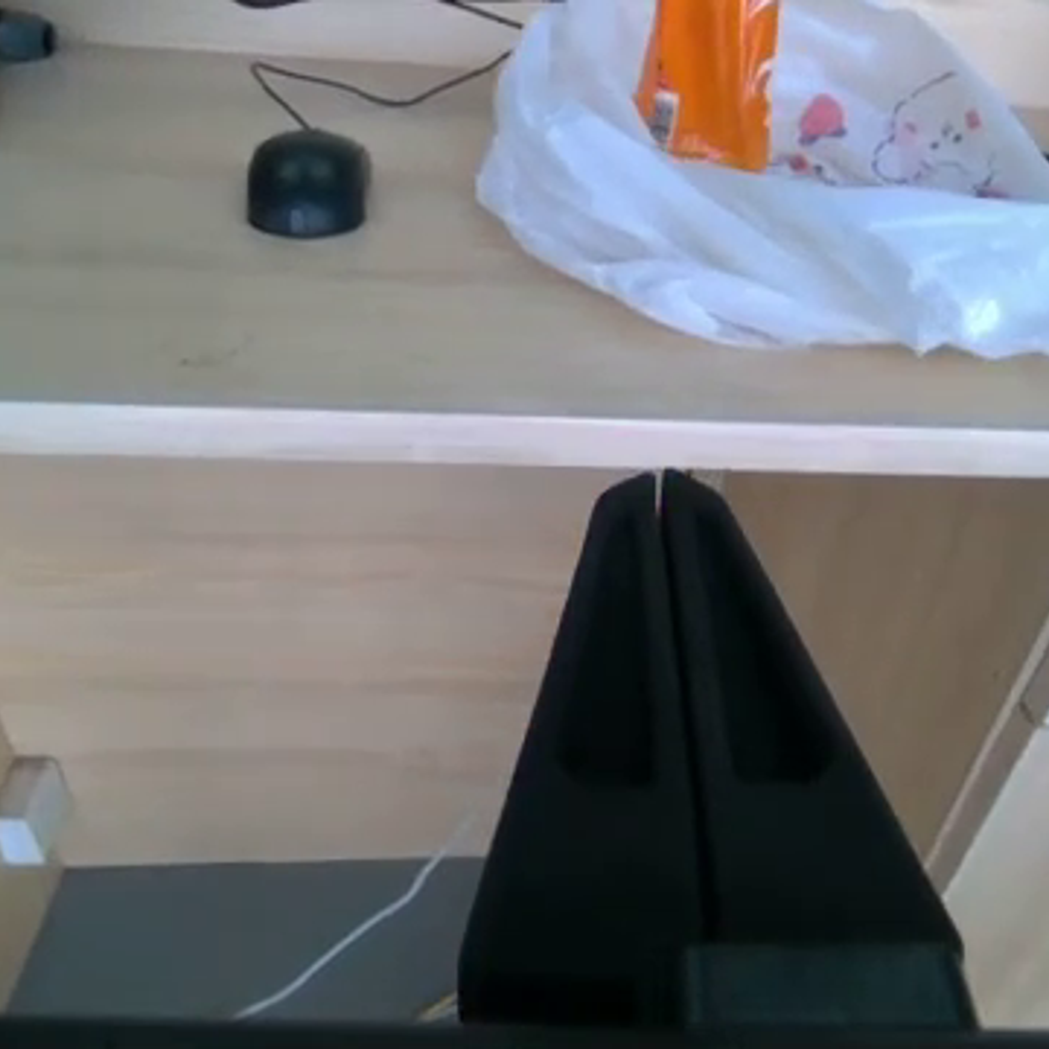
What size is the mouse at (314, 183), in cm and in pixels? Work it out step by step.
Physical span ≈ 5.1 cm
Edge pixels: (249, 183), (368, 183)
Apparent span = 368 - 249 = 119 px
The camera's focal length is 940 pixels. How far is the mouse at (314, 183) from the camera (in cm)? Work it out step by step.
Depth = focal length · physical span / apparent span = 940 · 5.1 / 119 = 40.3 cm
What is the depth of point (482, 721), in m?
1.078
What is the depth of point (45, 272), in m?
0.343
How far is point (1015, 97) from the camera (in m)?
0.699
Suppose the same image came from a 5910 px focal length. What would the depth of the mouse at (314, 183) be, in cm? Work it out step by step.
Depth = focal length · physical span / apparent span = 5910 · 5.1 / 119 = 253.3 cm
